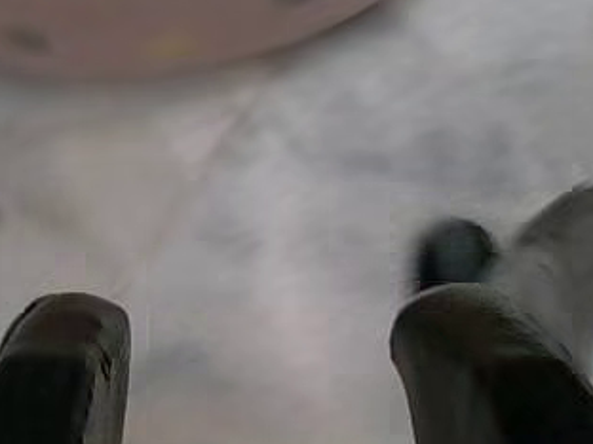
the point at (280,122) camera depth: 649 mm
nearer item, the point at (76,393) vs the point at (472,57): the point at (76,393)
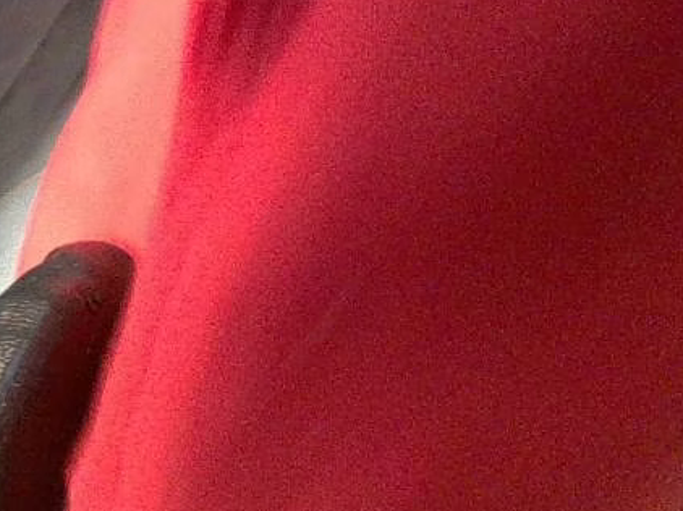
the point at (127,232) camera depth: 93 mm
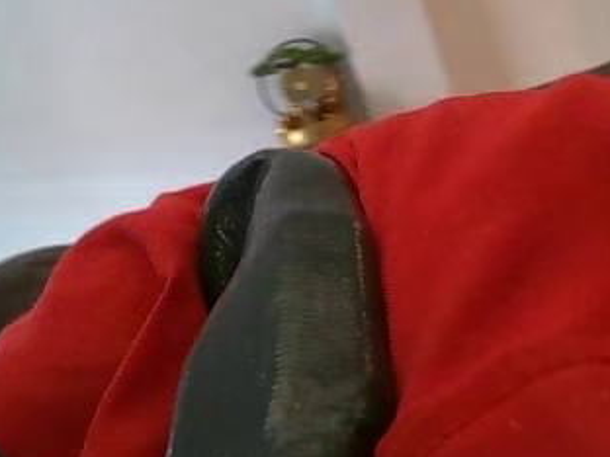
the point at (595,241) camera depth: 67 mm
